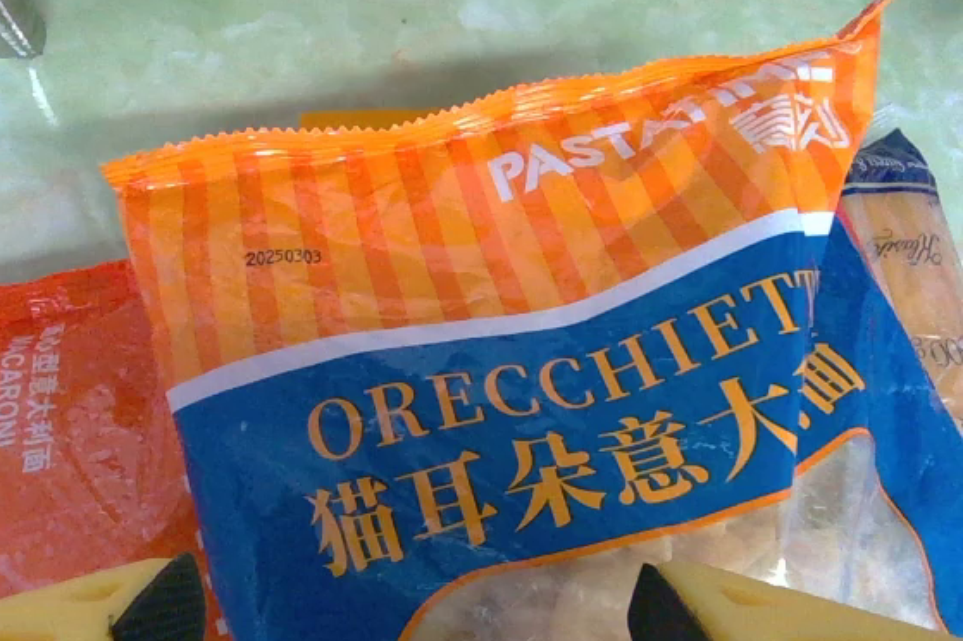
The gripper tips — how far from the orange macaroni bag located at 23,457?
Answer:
Around 10.3 cm to the orange macaroni bag located at 23,457.
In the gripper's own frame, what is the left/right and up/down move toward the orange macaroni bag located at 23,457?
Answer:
To center the orange macaroni bag located at 23,457 on the tool axis, the gripper moves 8.8 cm to the left and 2.3 cm down.
